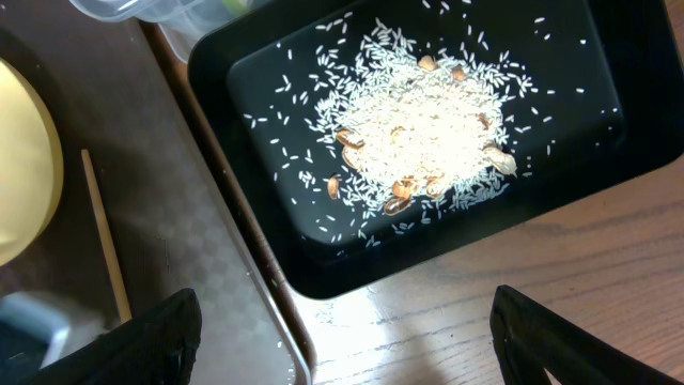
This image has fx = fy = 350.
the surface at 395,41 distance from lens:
240 mm.
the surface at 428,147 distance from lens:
250 mm.
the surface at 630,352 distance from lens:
276 mm.
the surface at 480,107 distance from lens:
244 mm.
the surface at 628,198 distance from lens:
255 mm.
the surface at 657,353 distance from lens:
275 mm.
